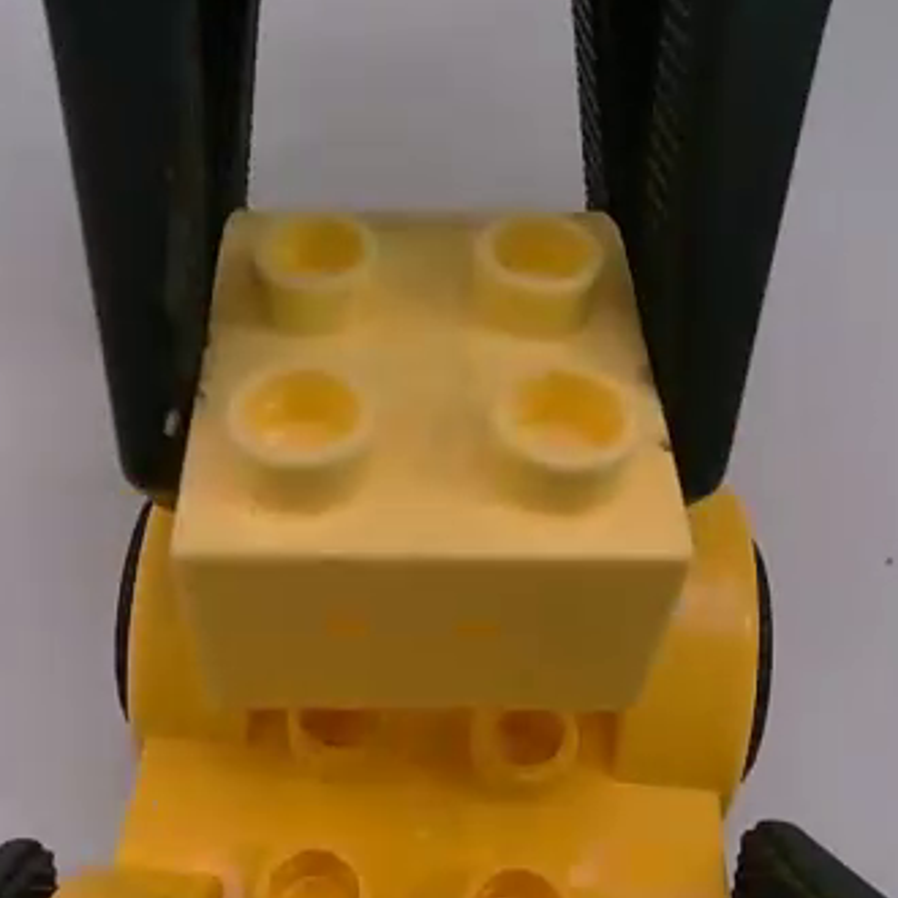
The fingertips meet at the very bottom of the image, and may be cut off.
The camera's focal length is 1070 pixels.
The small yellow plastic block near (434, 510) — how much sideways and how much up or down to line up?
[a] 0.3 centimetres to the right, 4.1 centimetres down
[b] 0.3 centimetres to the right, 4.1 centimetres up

b

